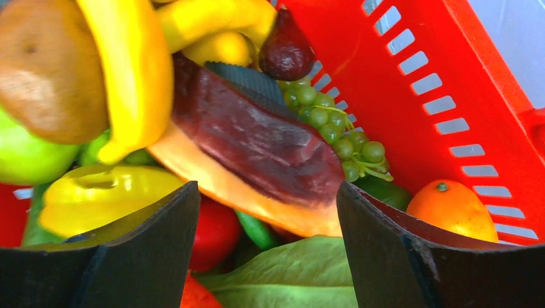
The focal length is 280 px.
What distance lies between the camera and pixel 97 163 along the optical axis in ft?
0.64

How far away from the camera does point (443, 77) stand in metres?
0.16

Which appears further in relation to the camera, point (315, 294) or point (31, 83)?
point (315, 294)

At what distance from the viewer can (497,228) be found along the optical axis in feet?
0.60

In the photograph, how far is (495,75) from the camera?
0.458 ft

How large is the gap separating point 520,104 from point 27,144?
283mm

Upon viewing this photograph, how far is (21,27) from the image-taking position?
142mm

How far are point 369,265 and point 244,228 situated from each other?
15.1cm

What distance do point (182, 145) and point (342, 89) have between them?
0.15 metres

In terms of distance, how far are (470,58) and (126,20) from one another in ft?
0.61

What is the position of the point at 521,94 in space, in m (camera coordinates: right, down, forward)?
(0.129, -0.031, 0.142)

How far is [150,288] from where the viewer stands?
87 millimetres

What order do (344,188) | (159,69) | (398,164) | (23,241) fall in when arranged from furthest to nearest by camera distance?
1. (398,164)
2. (23,241)
3. (159,69)
4. (344,188)

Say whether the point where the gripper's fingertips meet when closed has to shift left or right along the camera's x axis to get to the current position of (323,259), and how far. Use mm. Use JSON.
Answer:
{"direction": "right", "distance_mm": 38}

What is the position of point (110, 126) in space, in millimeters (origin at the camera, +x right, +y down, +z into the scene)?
(-103, -19, 177)

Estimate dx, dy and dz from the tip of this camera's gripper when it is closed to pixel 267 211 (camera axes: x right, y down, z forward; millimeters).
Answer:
(-1, 24, 50)

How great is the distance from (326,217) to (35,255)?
0.18 m

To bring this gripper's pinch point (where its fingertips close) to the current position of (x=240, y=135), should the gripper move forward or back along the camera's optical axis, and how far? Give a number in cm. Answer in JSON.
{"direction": "forward", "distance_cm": 5.5}

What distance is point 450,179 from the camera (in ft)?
0.64

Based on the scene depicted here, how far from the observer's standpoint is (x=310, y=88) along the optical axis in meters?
0.27

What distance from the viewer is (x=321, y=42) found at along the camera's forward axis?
0.24 metres

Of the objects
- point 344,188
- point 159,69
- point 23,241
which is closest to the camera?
point 344,188

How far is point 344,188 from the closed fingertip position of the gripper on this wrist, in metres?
0.04

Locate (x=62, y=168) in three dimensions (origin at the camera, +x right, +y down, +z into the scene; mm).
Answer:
(-149, 10, 196)

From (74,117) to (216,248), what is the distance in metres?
0.14

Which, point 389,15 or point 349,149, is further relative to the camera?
point 349,149

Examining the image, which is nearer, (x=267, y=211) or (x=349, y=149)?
(x=267, y=211)
